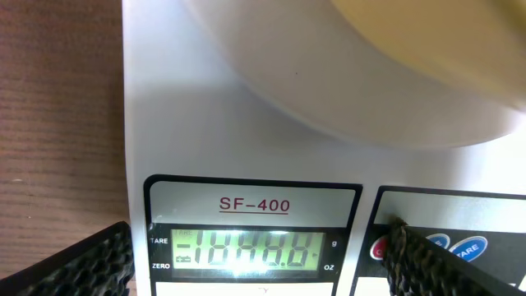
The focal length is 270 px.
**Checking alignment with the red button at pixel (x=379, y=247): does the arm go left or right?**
Right

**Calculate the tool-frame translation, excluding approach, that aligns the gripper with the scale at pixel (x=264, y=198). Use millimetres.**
1 mm right, then 21 mm up

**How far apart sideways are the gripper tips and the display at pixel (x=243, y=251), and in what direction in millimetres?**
6 mm left

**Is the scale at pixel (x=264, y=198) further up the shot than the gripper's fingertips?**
Yes

